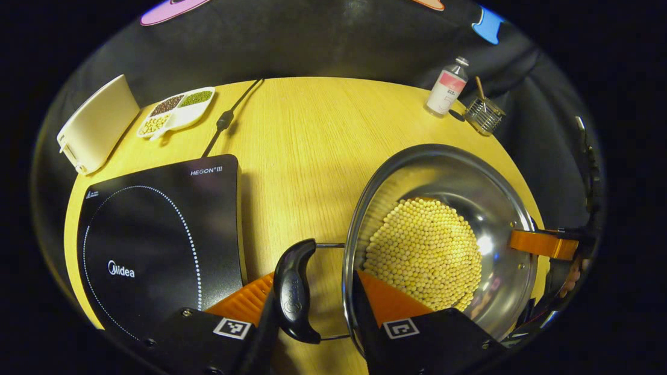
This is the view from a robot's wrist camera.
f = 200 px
**If you stretched a string from point column 382, row 203 straight to point column 249, row 61, how long would it be?**
~42.9 cm.

**Could you work out the distance between point column 365, row 99 and point column 346, row 301?**
~38.2 cm.

**How far is point column 302, row 138 from me, looking through this camera?**
~25.8 cm.

